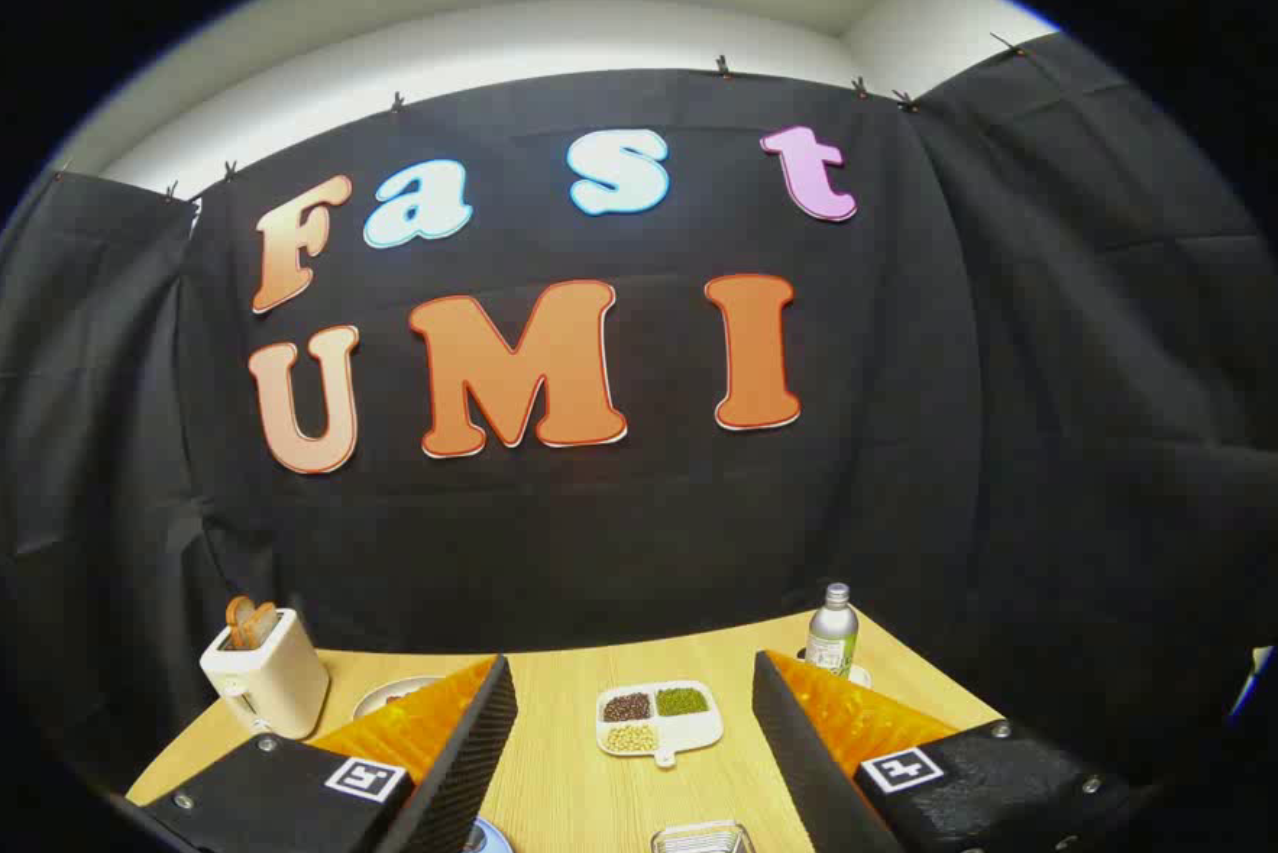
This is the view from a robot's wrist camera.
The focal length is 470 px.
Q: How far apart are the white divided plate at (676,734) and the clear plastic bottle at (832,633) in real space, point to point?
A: 22.1 cm
